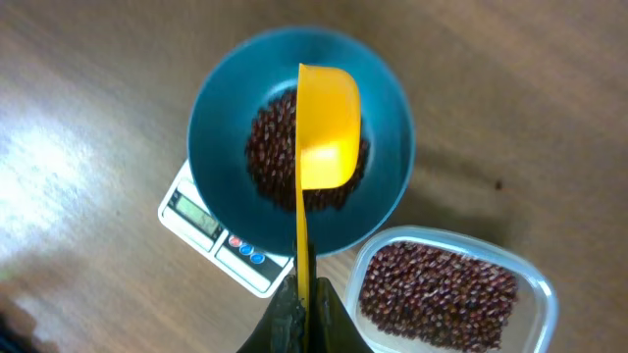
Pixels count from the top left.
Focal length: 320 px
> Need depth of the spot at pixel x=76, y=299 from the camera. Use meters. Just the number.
0.384
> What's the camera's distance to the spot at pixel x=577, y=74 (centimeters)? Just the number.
29.7
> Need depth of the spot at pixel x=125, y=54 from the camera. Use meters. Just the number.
0.353
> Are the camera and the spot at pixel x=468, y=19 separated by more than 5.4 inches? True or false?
true
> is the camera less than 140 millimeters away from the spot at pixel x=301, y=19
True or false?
false
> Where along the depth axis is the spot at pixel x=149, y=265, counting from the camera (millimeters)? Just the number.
368
